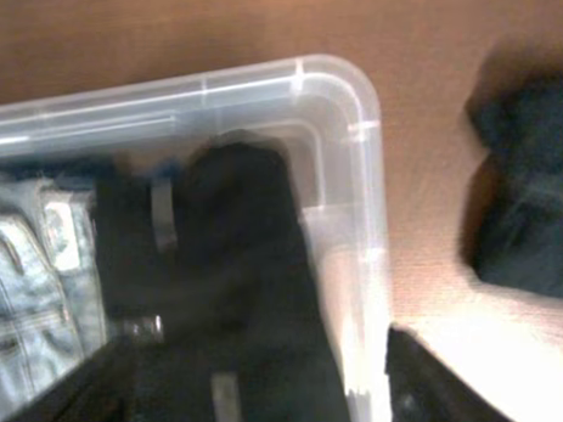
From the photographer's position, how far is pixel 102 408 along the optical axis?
61 millimetres

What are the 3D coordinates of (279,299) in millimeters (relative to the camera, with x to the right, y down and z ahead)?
(-2, 44, 197)

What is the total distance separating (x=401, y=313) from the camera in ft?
1.090

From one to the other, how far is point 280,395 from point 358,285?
6.8cm

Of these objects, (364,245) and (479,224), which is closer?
(364,245)

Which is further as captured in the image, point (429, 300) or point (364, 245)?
point (429, 300)

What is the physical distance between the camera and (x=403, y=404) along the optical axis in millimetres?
69

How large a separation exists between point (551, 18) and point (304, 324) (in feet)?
0.930

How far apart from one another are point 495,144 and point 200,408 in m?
0.268

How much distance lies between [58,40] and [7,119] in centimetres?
16.3

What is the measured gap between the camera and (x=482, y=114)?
0.992 feet

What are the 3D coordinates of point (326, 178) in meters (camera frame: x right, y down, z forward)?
(0.035, -0.026, 0.316)

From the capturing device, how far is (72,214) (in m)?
0.239

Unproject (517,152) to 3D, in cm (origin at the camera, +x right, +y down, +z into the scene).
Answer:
(16.5, -4.1, 29.2)

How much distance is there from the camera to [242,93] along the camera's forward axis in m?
0.185

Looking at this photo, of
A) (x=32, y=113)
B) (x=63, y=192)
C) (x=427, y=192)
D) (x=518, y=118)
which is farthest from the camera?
(x=427, y=192)

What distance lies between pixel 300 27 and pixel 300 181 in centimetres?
11.8

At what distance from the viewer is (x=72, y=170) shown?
10.56 inches

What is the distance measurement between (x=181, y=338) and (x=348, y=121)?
13.5 cm

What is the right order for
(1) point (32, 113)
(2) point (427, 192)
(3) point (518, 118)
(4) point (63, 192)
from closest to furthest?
(1) point (32, 113) < (4) point (63, 192) < (3) point (518, 118) < (2) point (427, 192)

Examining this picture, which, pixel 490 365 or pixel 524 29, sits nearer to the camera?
pixel 524 29

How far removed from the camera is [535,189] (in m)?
0.286

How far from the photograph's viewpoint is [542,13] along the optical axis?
298 mm
